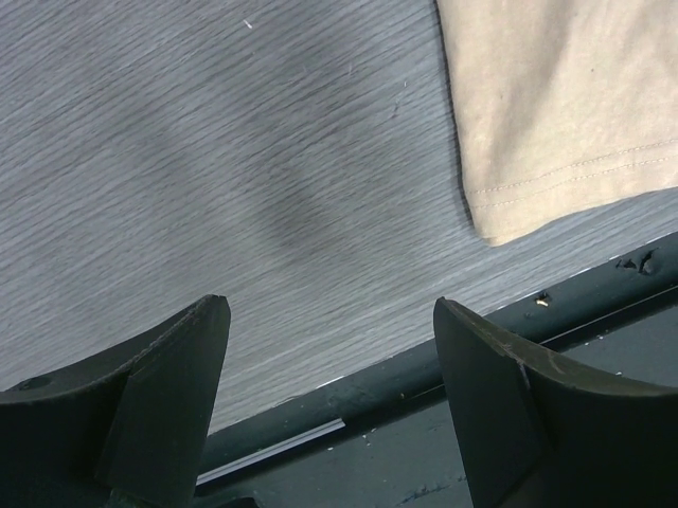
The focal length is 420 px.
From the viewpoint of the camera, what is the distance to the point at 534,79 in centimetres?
17.0

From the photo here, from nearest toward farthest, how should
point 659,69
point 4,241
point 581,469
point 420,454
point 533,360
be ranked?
point 581,469 → point 533,360 → point 659,69 → point 4,241 → point 420,454

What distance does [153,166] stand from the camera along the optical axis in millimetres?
188

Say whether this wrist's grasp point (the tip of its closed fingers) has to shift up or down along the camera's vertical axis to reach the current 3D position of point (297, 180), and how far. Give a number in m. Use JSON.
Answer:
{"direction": "up", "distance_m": 0.053}

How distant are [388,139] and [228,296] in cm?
11.1

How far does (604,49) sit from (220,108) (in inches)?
6.33

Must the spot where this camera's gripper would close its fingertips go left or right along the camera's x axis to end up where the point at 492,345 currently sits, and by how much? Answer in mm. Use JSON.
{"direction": "right", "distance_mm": 38}

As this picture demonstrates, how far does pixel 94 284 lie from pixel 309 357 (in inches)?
4.57

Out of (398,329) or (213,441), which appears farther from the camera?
(213,441)

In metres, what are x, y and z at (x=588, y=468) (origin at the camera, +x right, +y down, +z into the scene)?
(0.037, 0.032, 0.062)

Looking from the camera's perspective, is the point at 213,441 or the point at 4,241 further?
the point at 213,441

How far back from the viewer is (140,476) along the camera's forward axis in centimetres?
8.2

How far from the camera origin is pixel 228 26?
16.9 centimetres

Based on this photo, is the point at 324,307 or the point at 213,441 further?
the point at 213,441

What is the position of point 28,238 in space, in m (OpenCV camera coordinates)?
(-0.150, -0.009, 0.198)

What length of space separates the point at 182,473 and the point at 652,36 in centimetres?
22.8

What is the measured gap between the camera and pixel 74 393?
0.064m

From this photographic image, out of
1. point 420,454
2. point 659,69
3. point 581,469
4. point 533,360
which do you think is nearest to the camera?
point 581,469

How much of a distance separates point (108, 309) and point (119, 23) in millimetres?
134

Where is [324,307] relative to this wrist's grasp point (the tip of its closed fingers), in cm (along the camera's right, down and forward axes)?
(-0.5, 0.8, 6.7)

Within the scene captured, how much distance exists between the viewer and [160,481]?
0.091 metres

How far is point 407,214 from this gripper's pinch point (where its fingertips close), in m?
0.073

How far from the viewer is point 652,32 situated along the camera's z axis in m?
0.165

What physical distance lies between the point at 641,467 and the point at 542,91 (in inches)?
6.22

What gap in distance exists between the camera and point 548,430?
70mm

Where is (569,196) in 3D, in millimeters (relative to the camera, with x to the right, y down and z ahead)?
(105, -27, 189)

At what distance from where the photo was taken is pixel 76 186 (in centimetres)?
19.0
